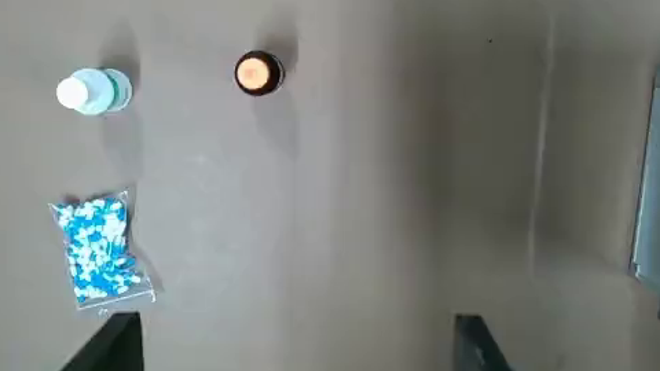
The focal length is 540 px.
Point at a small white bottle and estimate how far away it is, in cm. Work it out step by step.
Position in the image: (95, 94)
Endpoints: (94, 68), (94, 116)
Size in pixels = 116 - 68 = 48 px
Actual size ≈ 4.8 cm
Depth = focal length · actual size / size in pixels = 540 · 4.8 / 48 = 54.0 cm
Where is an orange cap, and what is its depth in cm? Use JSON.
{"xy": [257, 74], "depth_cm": 49.5}
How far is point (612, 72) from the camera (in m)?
0.60
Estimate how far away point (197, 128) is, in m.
0.60
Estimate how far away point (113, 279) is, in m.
0.61
